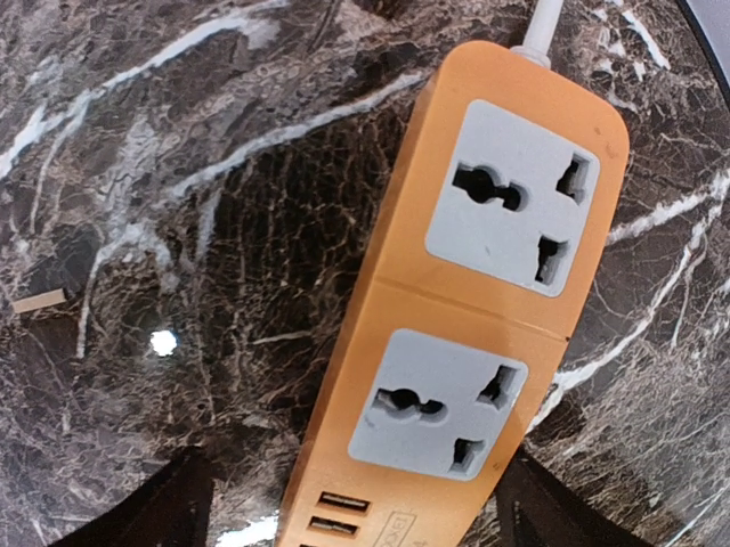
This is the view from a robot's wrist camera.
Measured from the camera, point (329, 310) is eleven centimetres away.
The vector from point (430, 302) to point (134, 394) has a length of ten centimetres.
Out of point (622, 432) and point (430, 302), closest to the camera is point (430, 302).
